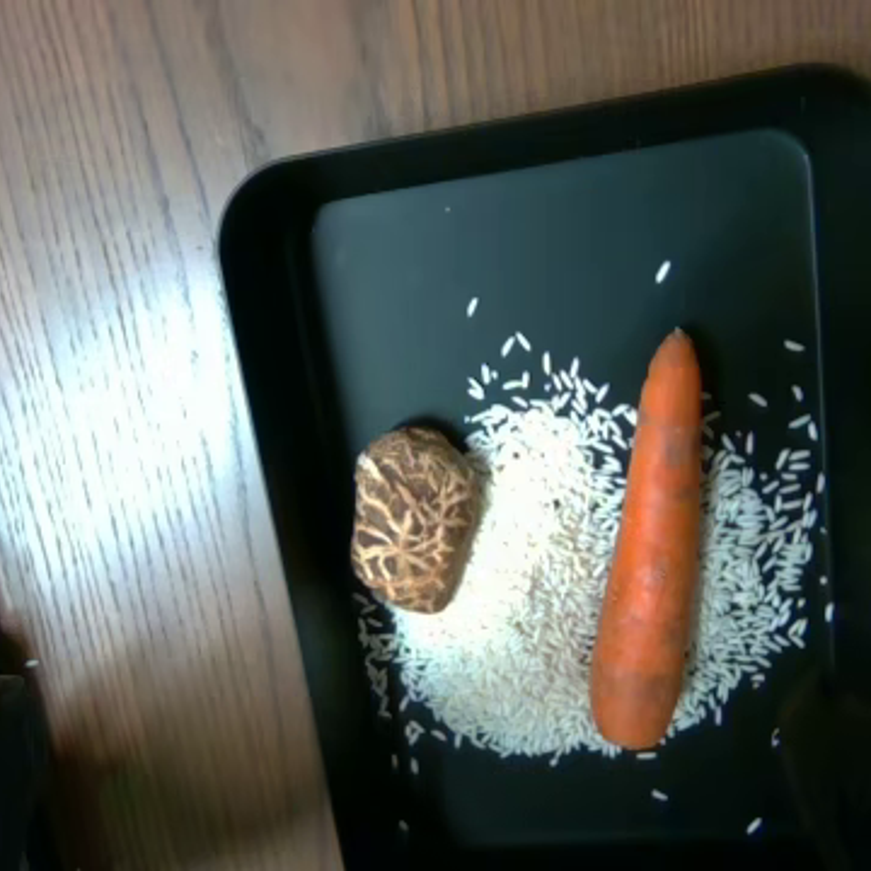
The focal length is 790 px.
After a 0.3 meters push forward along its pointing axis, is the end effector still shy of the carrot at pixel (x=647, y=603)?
no
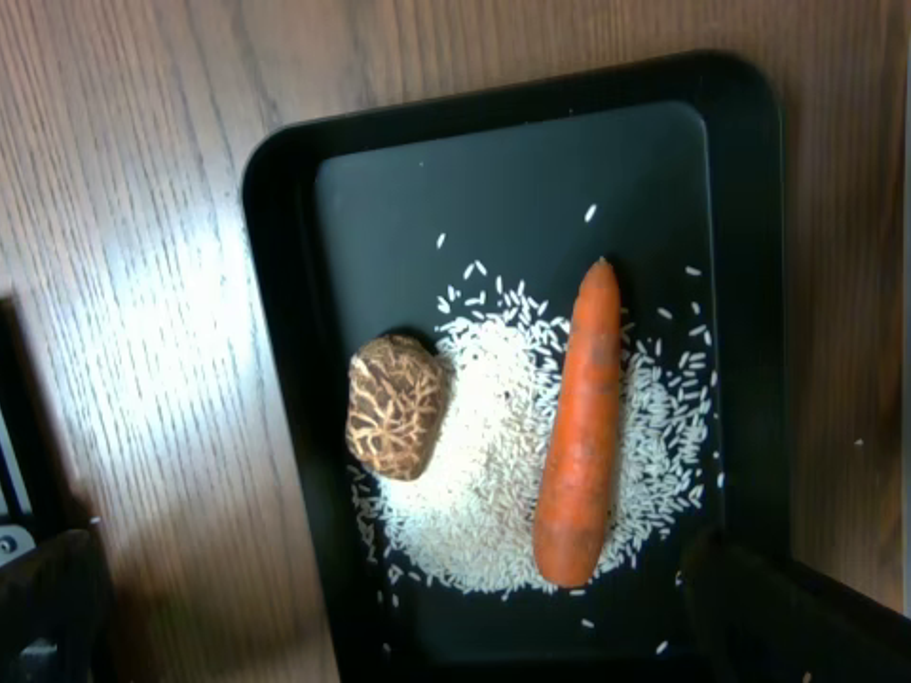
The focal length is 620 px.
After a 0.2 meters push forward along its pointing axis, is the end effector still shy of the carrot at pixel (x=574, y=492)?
no
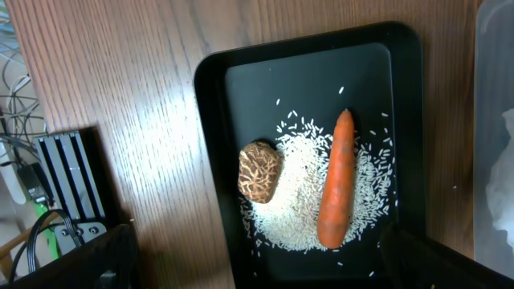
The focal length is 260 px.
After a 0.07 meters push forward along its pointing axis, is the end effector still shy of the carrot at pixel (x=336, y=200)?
yes
